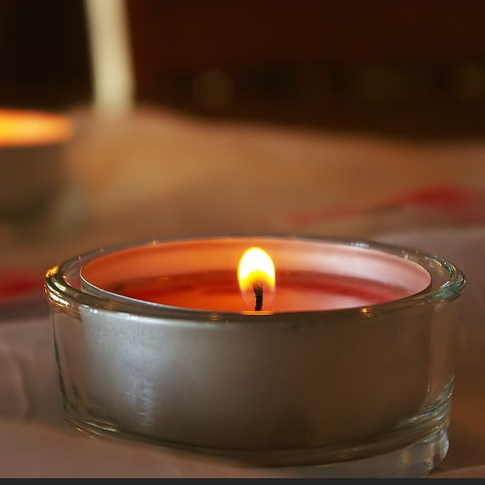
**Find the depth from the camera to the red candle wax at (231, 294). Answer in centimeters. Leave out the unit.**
16.5

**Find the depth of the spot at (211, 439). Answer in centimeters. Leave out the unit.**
14.0

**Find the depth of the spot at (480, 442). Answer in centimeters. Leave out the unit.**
15.4

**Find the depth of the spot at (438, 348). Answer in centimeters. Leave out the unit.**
14.5

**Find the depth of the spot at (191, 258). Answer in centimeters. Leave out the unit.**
16.7

